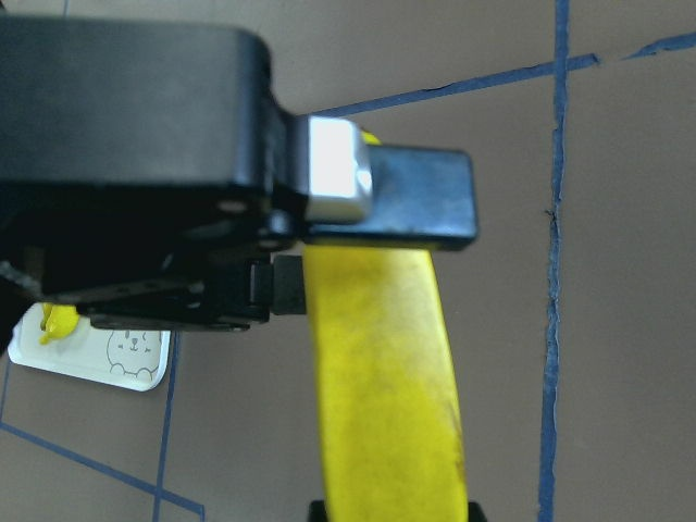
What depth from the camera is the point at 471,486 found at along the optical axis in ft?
1.179

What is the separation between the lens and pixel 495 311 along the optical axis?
369mm

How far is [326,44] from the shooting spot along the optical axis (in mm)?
502

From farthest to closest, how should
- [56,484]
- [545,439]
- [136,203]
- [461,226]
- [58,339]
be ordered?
[58,339], [56,484], [545,439], [461,226], [136,203]

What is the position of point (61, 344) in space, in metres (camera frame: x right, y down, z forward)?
(-0.395, 0.117, 0.689)

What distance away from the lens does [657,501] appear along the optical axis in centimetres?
29.8

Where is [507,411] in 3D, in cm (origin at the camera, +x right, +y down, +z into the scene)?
(11.1, 10.7, 35.3)

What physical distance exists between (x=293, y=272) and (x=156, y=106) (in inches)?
4.32

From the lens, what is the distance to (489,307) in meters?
0.371

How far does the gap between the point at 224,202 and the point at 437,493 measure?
0.266 ft

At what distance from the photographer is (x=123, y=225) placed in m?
0.105

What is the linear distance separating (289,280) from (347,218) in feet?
0.289

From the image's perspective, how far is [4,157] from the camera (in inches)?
3.11

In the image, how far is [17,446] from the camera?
28.38 inches

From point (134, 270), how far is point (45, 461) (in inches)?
27.91

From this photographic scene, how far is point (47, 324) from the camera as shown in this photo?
67.8cm

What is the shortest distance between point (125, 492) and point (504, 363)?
1.525 feet

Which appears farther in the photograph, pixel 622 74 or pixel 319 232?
pixel 622 74

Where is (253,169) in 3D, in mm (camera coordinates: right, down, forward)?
(-17, -16, 91)

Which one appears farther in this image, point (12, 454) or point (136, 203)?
point (12, 454)

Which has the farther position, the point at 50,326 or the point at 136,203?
the point at 50,326

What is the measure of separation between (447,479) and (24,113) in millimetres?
111

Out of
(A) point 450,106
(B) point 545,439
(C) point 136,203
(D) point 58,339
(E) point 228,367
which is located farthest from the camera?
(D) point 58,339
